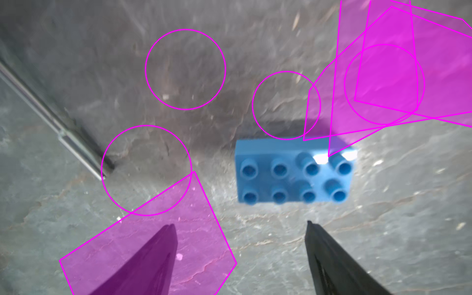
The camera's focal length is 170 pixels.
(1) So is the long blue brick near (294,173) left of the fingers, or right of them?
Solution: right
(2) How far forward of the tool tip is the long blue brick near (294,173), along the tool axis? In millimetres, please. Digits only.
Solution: 11
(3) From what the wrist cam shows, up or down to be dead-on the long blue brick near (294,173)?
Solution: up
